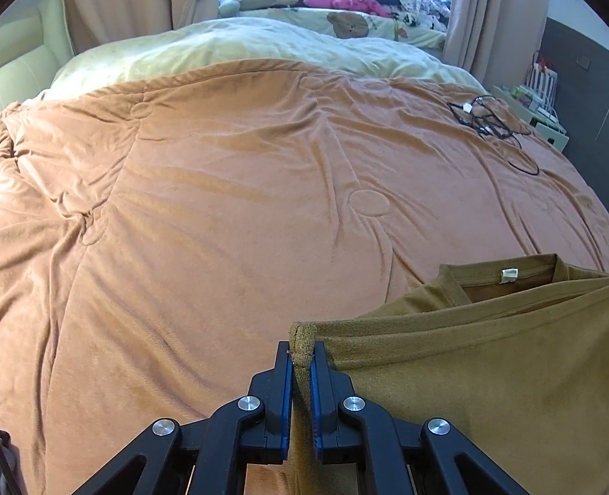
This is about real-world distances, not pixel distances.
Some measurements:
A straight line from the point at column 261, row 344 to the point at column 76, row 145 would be 562 mm long.
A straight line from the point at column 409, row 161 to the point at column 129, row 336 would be 444 mm long.
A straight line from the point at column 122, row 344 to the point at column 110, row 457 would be 108 mm long.
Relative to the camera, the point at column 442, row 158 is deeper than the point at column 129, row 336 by 209 mm.
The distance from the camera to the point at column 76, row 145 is 398 mm.
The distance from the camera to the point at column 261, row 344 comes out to 218 mm.
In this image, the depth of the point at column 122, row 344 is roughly 203 mm.
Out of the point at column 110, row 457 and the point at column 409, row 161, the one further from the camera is the point at column 409, row 161.
